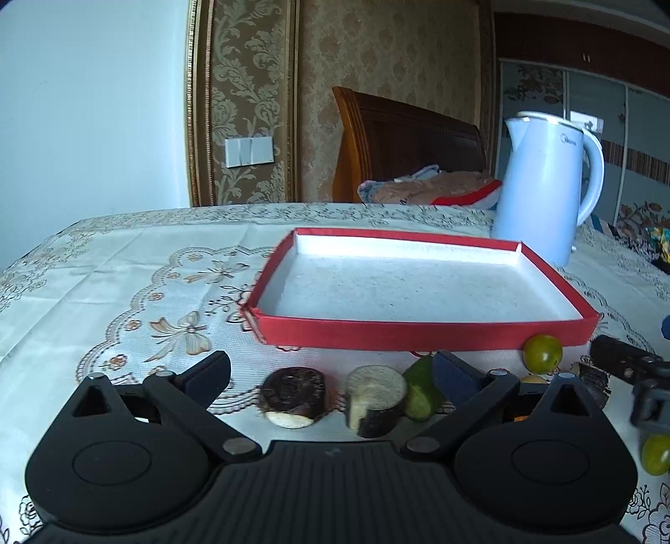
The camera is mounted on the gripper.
The green wedge located at (421, 396) sits 16.8 cm from the camera.
Along the camera's viewing axis, the white electric kettle located at (545, 187) is 37.2 cm out.
Measured from the camera, pixel (371, 388) is 16.5 cm away.
In this image, the depth of the shallow red tray located at (419, 331) is roughly 22.6 cm.
distance from pixel (371, 388) to the round green fruit located at (543, 352) is roughly 14.5 cm
Comparing how far the wooden headboard located at (401, 158) and pixel (436, 111) are from the camera, the farther is pixel (436, 111).
Looking at the round green fruit located at (543, 352) and pixel (87, 146), the camera sits closer to the round green fruit located at (543, 352).
